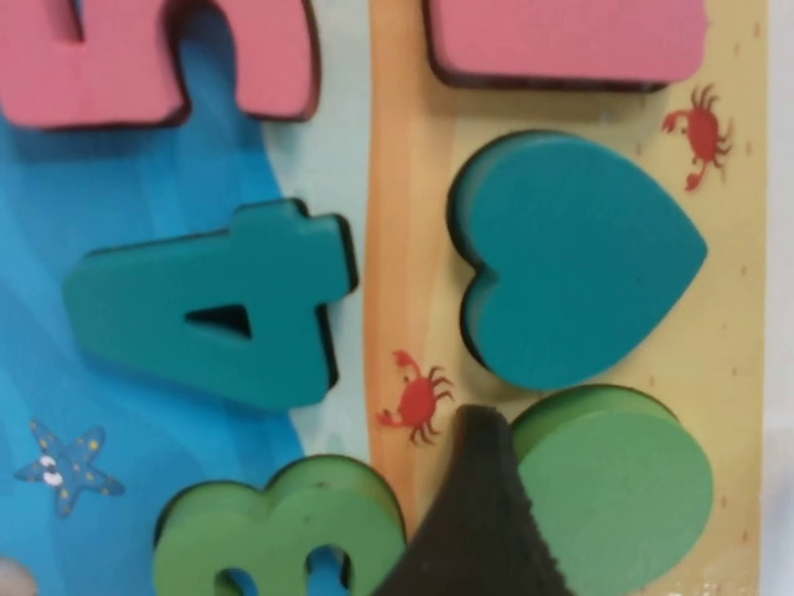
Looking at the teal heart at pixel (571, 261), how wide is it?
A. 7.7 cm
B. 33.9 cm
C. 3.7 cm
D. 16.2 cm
C.
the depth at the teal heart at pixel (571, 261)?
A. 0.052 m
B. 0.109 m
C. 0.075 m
B.
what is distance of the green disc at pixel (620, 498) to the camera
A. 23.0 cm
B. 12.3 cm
B.
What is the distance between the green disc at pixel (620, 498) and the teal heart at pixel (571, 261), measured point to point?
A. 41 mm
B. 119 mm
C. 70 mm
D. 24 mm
A.
